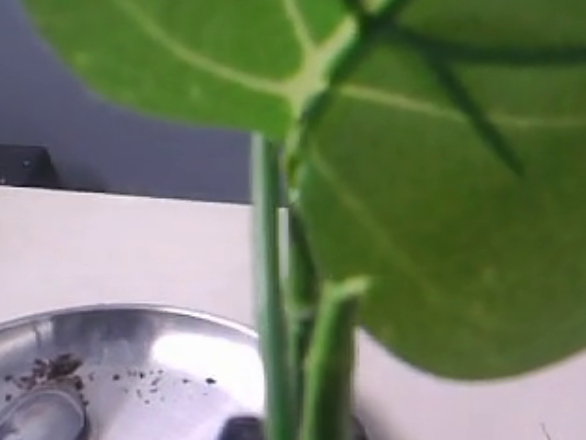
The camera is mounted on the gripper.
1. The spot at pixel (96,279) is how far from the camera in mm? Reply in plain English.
The spot at pixel (96,279) sits about 411 mm away.
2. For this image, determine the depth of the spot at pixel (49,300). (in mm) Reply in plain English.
404 mm.
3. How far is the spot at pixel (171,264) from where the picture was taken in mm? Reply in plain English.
I'd estimate 412 mm.
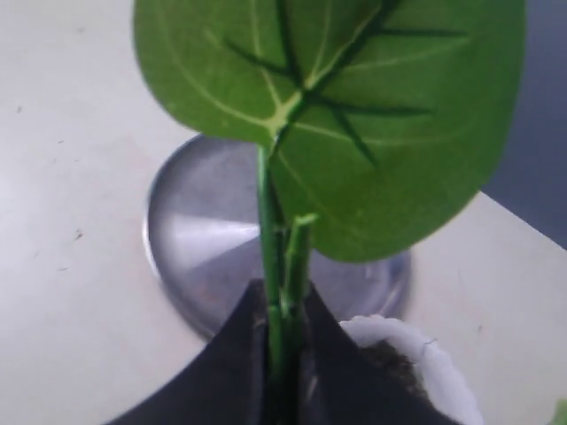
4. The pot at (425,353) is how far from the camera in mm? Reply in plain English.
The pot at (425,353) sits about 297 mm away.
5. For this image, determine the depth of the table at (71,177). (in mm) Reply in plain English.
398 mm.
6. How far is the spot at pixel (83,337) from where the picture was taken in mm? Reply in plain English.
I'd estimate 322 mm.
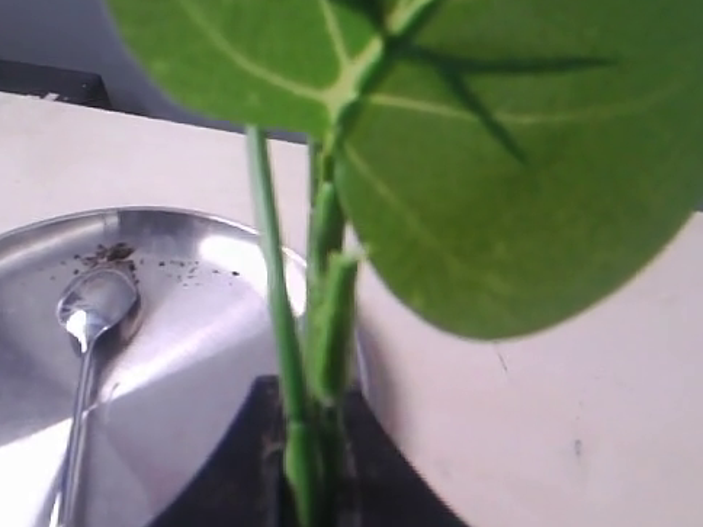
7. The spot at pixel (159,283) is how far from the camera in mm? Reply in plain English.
The spot at pixel (159,283) sits about 325 mm away.
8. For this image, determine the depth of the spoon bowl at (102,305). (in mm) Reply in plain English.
308 mm.
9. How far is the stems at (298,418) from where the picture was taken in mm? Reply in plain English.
I'd estimate 100 mm.
